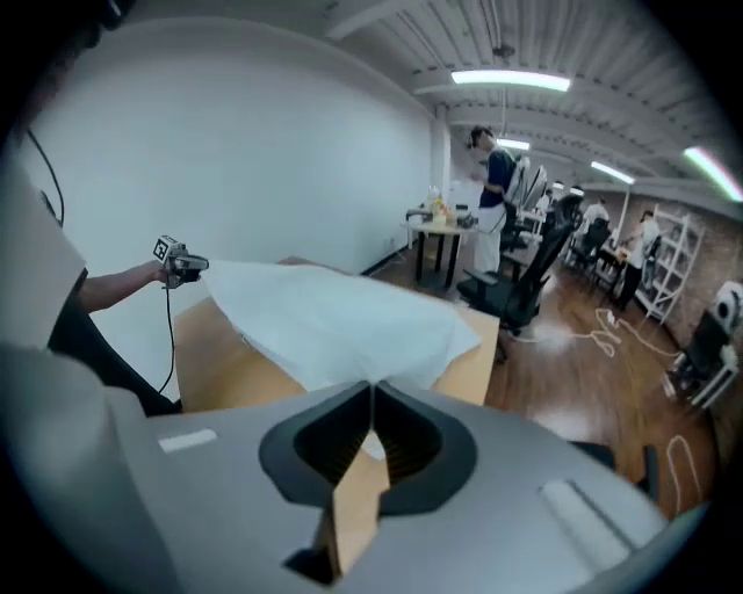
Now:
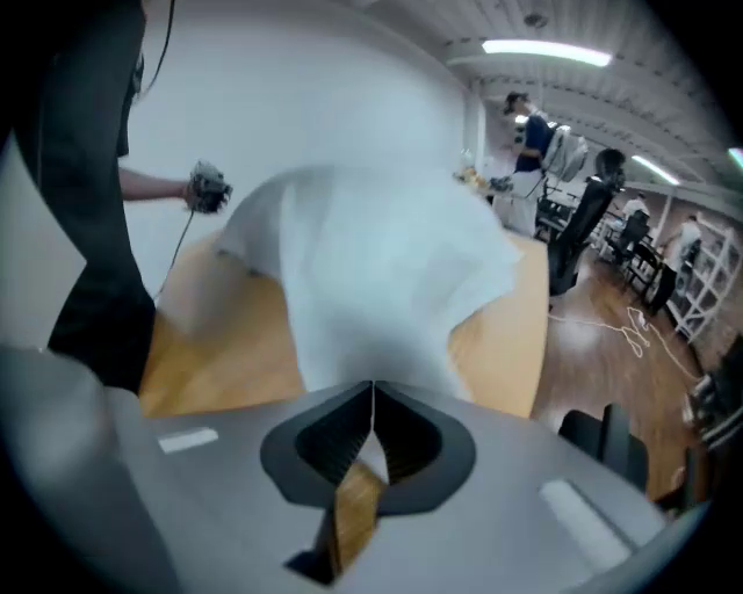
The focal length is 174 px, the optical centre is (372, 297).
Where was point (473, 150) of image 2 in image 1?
[439, 179]
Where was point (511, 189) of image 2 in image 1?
[476, 224]
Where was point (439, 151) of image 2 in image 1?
[407, 186]
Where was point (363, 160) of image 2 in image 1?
[337, 207]
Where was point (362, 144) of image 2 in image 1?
[335, 192]
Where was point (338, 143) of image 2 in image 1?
[312, 194]
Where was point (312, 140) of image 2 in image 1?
[288, 194]
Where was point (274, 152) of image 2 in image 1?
[252, 209]
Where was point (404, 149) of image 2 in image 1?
[374, 190]
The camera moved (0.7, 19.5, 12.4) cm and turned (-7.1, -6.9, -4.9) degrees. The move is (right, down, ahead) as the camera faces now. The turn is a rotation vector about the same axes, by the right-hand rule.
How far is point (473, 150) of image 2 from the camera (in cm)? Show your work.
In image 1: (439, 179)
Lens distortion: too large to triangulate
Estimated depth ≈ 275.8 cm
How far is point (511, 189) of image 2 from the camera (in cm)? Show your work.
In image 1: (476, 224)
Lens distortion: too large to triangulate
Estimated depth ≈ 120.8 cm
